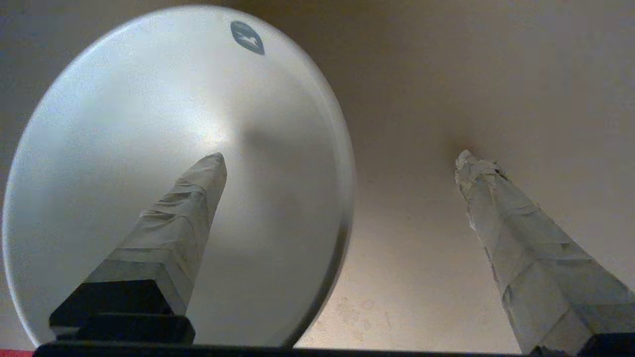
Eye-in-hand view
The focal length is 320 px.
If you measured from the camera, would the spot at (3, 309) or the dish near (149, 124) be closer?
the dish near (149, 124)
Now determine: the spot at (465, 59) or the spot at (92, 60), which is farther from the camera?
the spot at (465, 59)
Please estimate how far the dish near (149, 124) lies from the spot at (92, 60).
3.0 cm
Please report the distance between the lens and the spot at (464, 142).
13.3 cm
